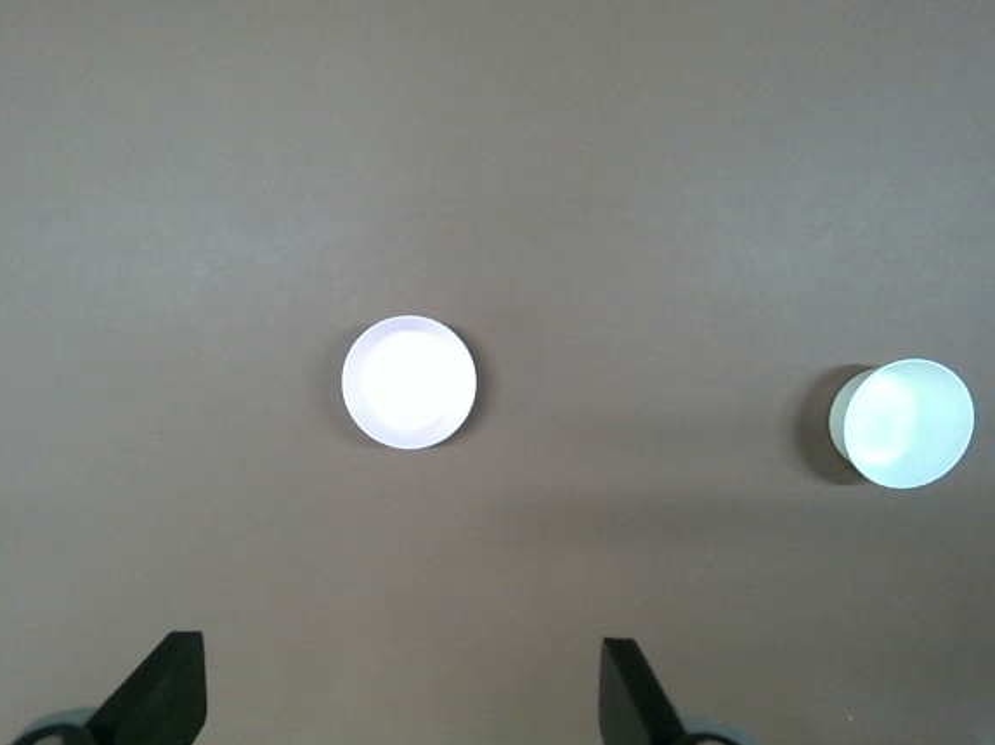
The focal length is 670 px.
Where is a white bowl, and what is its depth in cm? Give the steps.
Pixel: (910, 427)
Opposite edges: (883, 366), (923, 485)
Size in pixels = sqrt((923 - 883)^2 + (485 - 366)^2) = 126 px
True size ≈ 11.6 cm
Distance from the camera = focal length * true size / size in pixels = 670 * 11.6 / 126 = 61.7 cm
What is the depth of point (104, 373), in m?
0.65
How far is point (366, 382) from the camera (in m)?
0.64
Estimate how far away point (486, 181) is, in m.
0.62
